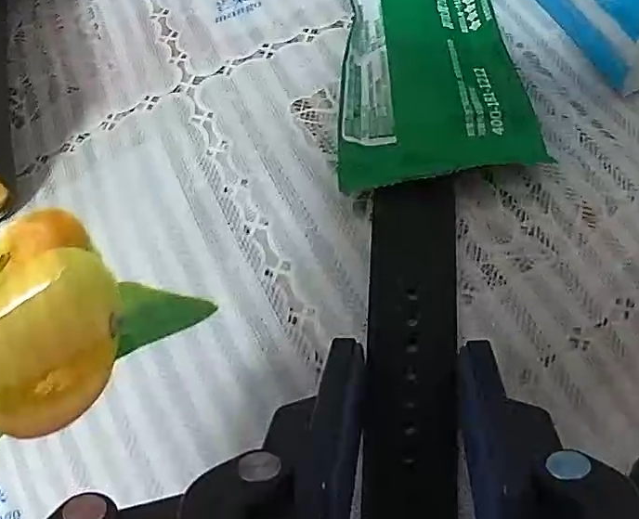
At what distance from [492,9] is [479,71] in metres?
0.031

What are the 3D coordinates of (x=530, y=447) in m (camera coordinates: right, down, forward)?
(0.033, 0.031, 0.084)

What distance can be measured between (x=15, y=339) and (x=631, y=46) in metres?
0.188

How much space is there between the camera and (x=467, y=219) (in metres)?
0.140

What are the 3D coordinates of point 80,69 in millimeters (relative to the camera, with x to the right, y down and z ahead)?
(-84, -62, 176)

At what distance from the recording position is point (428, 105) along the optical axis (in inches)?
5.85

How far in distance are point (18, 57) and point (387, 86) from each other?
0.454ft

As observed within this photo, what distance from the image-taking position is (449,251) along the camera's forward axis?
0.441 ft

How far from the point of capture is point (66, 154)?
16.2cm

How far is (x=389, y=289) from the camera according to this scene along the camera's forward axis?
0.434ft

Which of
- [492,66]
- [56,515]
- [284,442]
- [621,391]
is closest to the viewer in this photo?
[56,515]

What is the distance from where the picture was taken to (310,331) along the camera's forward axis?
13.3 cm

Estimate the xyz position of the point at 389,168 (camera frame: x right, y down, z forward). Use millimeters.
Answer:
(17, -23, 141)

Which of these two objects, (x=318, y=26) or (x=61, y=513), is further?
(x=318, y=26)

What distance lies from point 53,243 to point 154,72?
6.3 cm

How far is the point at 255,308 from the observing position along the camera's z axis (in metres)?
0.137

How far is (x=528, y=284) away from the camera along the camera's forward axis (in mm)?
131

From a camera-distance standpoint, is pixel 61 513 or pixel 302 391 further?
pixel 302 391

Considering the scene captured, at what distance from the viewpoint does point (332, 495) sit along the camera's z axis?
8.0cm

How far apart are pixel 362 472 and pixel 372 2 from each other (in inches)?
5.51

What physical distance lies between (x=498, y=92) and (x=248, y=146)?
7.2 cm

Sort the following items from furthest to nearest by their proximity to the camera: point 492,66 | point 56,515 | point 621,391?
point 492,66
point 621,391
point 56,515

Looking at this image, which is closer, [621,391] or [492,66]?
[621,391]
